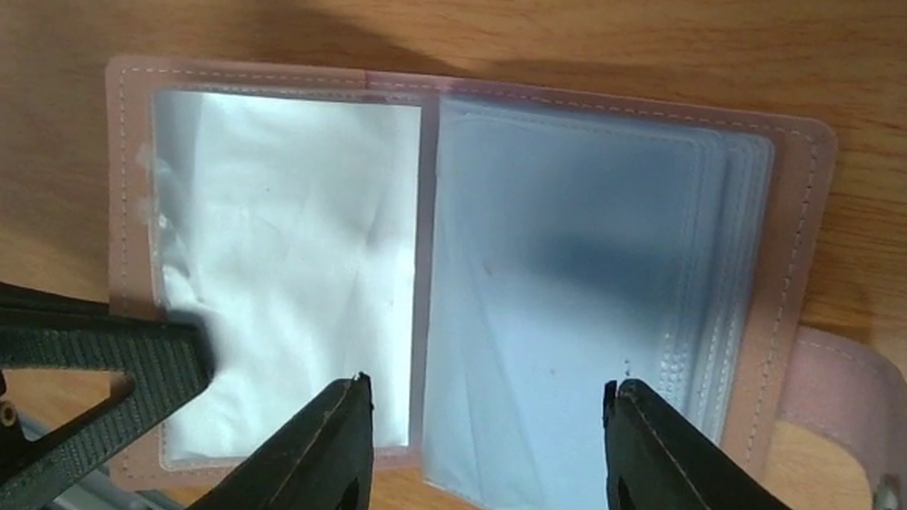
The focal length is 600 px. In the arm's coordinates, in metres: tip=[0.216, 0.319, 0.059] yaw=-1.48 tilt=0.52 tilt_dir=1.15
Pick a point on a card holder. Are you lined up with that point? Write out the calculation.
Card holder: at (486, 245)
Spot straight below the gripper: (559, 334)
Offset right in the image ≈ -0.016 m
Offset up in the image ≈ 0.018 m
Image right, in the arm's axes = (cos(yaw), sin(yaw)) = (cos(-1.48), sin(-1.48)) = (0.091, -0.996)
Image up, in the arm's axes = (-sin(yaw), cos(yaw)) = (0.996, 0.091)
Move = offset right × image right + offset up × image up = -0.016 × (0.091, -0.996) + 0.018 × (0.996, 0.091) = (0.016, 0.018) m
New position = tip + move = (0.216, 0.319) + (0.016, 0.018) = (0.232, 0.337) m
Length of the move = √(0.016² + 0.018²) = 0.024 m
Lined up (within 0.02 m)? 0.024 ≥ 0.02, so no
